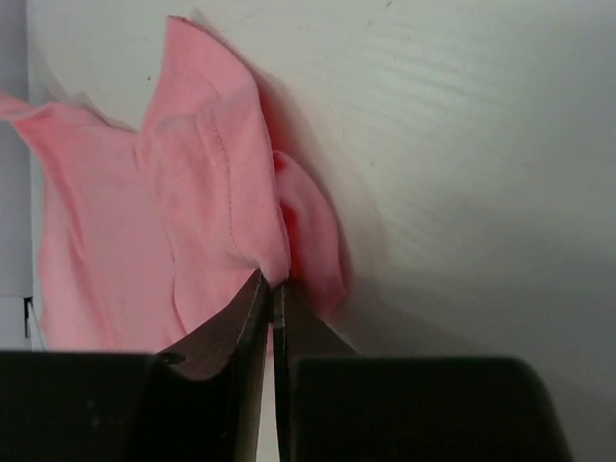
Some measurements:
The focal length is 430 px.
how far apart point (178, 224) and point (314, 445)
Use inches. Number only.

7.8

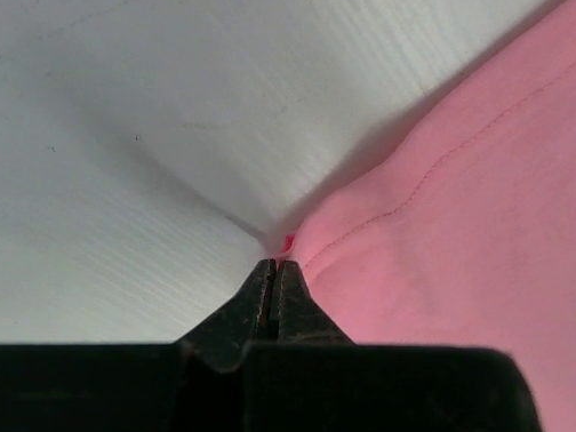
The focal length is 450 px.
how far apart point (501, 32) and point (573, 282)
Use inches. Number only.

4.7

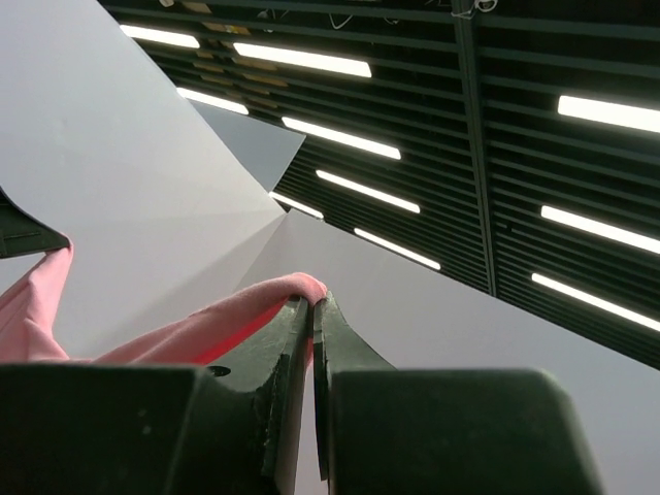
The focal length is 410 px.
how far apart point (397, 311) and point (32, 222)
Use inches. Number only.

32.2

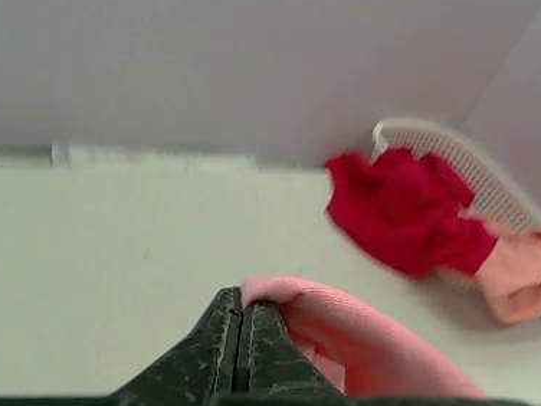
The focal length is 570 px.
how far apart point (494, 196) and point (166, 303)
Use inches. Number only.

25.5

